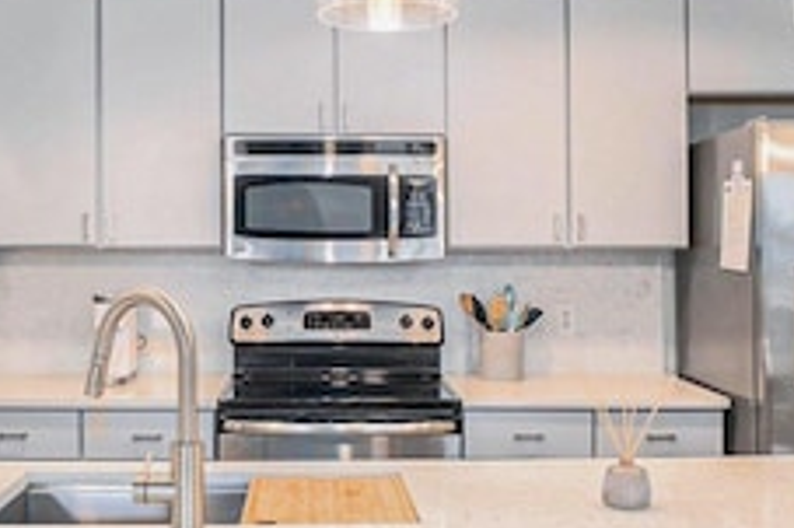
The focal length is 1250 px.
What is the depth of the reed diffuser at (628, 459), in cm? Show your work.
Opposite edges: (628, 406), (628, 512)
True size ~ 17.0 cm
Apparent size = 512 - 406 = 106 px
Depth = focal length * true size / apparent size = 1250 * 17.0 / 106 = 200.5 cm
